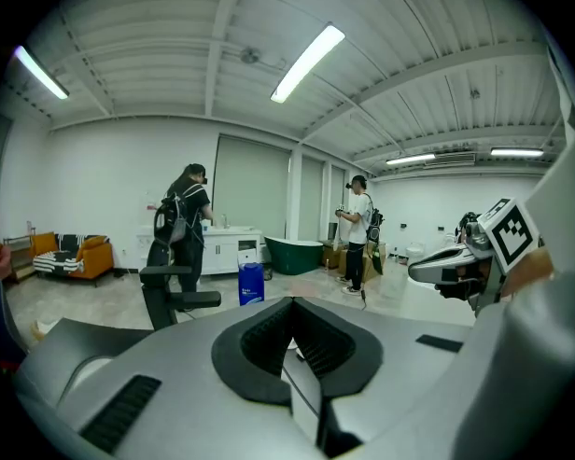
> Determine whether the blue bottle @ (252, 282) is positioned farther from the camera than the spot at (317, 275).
no
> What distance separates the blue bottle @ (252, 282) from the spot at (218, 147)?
2.89 m
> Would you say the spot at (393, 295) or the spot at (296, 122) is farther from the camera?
the spot at (296, 122)
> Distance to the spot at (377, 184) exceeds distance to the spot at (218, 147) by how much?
1.97 m
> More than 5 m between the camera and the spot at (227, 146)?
no
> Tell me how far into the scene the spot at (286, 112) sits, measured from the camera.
2.09 m
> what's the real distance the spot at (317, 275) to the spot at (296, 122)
2.99 m
